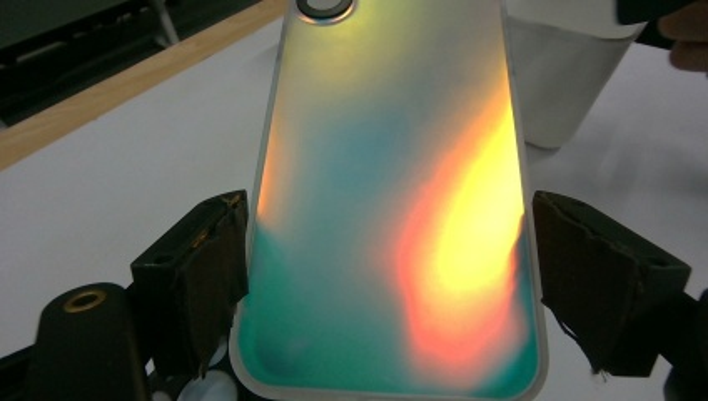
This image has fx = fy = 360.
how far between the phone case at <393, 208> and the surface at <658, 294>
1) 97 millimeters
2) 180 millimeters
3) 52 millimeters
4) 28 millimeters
3
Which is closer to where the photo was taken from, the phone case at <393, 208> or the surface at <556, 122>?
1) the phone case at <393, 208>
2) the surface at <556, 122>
1
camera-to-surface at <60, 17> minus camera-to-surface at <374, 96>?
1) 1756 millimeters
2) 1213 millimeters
2
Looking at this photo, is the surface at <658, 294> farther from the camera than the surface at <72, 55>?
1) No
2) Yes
1
